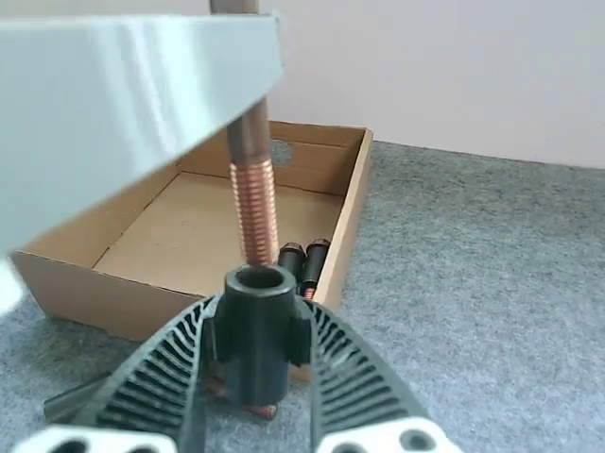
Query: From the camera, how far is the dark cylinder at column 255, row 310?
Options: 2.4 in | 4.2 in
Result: 4.2 in
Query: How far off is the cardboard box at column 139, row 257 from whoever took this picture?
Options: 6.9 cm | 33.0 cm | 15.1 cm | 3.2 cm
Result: 33.0 cm
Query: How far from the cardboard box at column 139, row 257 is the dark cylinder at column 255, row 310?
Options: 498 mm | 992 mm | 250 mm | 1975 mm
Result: 250 mm
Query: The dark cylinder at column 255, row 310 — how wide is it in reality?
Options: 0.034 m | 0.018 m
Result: 0.018 m
